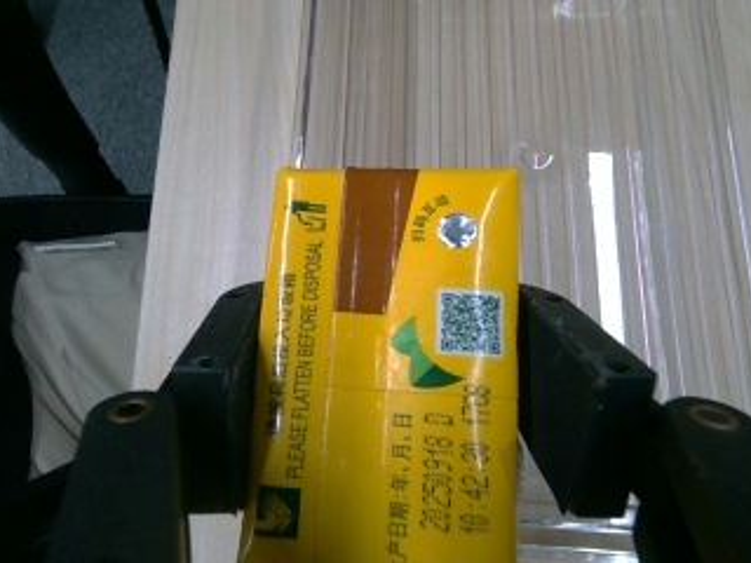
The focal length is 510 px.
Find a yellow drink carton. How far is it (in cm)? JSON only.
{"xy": [386, 376], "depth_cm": 7.7}
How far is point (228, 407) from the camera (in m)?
0.070
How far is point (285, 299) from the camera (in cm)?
8.2
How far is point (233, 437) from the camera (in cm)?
7.2
